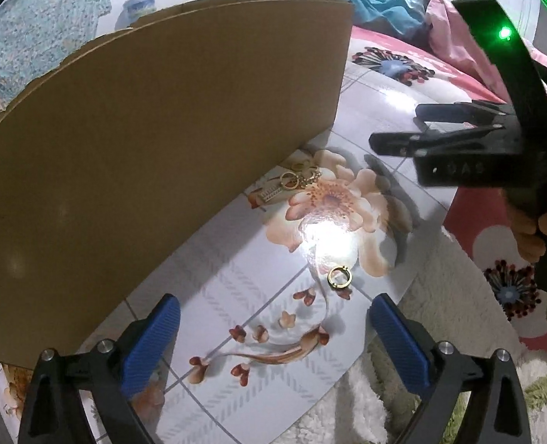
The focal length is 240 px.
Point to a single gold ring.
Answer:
(339, 277)

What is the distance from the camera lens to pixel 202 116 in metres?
0.088

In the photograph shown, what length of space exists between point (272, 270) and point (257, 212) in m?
0.039

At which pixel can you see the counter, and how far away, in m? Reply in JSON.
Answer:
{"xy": [233, 281], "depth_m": 0.120}

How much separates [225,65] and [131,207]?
69mm

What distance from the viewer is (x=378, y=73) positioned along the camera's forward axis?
0.242 meters

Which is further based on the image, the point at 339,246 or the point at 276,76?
the point at 339,246

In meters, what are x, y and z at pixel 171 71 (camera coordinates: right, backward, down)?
(-0.034, -0.062, -0.051)

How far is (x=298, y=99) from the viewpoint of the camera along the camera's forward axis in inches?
5.22

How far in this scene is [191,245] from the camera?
132mm

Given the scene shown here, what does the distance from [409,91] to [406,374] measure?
28.4cm

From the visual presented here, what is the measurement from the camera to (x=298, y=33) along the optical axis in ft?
0.301

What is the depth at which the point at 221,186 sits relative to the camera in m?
0.131

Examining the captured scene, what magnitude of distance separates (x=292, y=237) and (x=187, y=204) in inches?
2.41

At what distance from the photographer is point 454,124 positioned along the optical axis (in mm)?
182

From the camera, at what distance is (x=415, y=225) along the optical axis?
13.8cm

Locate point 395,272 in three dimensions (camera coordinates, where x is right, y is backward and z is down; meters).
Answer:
(0.070, -0.121, 0.028)

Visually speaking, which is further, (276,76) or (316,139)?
(316,139)
